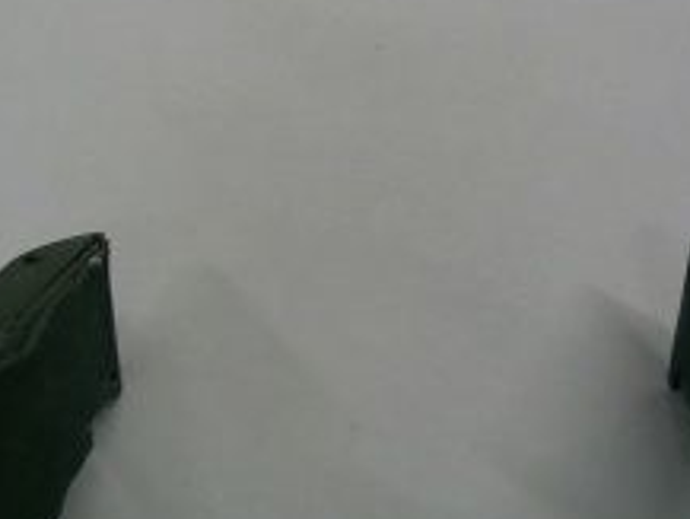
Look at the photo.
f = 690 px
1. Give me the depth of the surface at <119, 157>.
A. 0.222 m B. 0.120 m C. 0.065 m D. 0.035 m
B. 0.120 m
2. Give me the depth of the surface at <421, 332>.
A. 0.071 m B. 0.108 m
B. 0.108 m
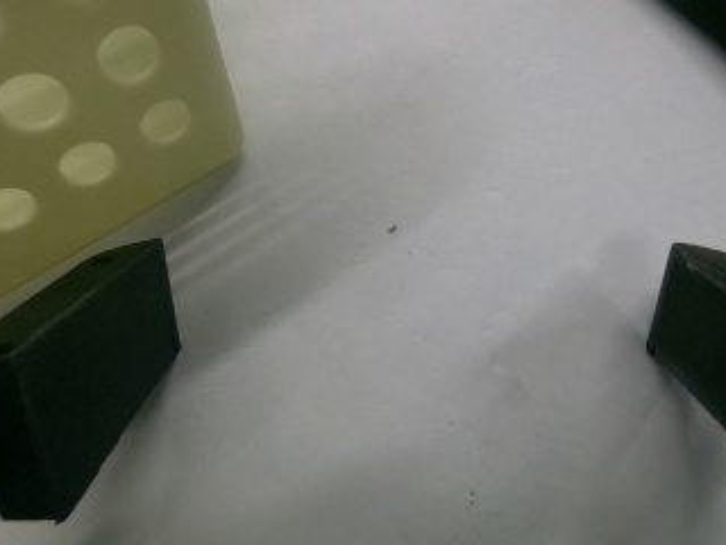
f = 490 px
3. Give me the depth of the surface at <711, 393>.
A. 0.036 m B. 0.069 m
B. 0.069 m
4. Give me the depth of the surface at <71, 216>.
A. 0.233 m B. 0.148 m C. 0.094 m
C. 0.094 m
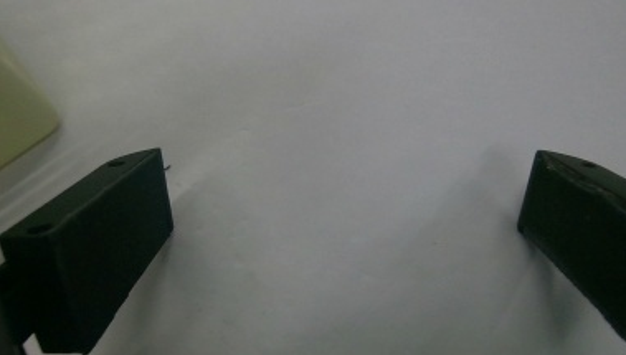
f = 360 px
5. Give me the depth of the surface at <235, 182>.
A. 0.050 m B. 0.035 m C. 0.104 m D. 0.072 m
C. 0.104 m
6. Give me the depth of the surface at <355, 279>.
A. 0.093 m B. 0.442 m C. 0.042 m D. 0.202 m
A. 0.093 m
